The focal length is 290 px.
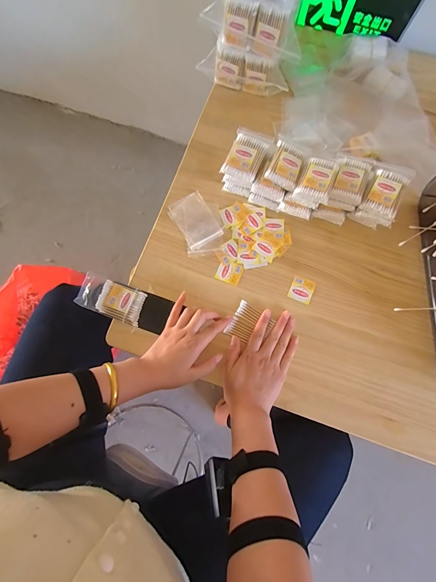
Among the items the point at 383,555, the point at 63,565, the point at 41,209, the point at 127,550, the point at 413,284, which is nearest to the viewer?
the point at 63,565

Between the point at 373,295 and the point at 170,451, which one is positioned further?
the point at 170,451

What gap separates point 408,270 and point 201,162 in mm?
431

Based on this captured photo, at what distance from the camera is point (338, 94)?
57.7cm

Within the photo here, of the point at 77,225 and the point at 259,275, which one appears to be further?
the point at 77,225

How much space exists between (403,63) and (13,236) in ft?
4.20

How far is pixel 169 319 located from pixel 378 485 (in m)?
0.90

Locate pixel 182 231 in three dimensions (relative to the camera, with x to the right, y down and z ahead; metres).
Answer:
(-0.067, -0.111, 0.545)

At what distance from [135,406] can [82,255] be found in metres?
0.56

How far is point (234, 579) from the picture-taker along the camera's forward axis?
275mm

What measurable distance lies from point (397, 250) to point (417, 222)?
0.07m

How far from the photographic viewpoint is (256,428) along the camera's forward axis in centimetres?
39.4

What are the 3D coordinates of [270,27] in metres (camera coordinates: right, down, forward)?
(0.089, -0.443, 0.492)

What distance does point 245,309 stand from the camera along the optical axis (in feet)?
1.68

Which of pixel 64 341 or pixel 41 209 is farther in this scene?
pixel 41 209

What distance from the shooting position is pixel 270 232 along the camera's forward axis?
1.767 feet

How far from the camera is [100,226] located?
1.08 m

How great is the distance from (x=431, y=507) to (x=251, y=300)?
0.99 metres

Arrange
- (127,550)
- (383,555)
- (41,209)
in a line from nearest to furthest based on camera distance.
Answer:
(127,550) < (383,555) < (41,209)

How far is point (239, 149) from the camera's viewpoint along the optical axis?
19.75 inches

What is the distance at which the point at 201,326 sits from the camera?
0.47m

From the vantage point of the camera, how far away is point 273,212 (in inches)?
21.70

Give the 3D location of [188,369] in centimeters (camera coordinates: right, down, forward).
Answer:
(-4.5, 11.9, 44.1)
